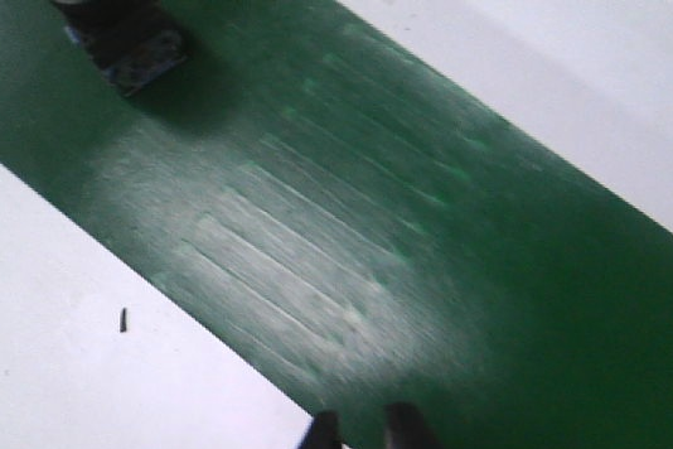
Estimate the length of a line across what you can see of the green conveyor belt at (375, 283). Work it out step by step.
Actual size ≈ 14.2 cm
Edge pixels: (296, 398), (493, 113)
Size in the image = √((493 - 296)² + (398 - 113)²) = 346 px
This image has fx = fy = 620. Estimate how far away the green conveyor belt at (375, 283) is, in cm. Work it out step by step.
Distance = focal length · actual size / size in the image = 620 · 14.2 / 346 = 25.4 cm
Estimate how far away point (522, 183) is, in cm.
25.4
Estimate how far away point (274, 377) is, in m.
0.25
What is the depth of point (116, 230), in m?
0.26
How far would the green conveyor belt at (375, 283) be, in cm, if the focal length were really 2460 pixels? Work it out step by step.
Distance = focal length · actual size / size in the image = 2460 · 14.2 / 346 = 101.0 cm
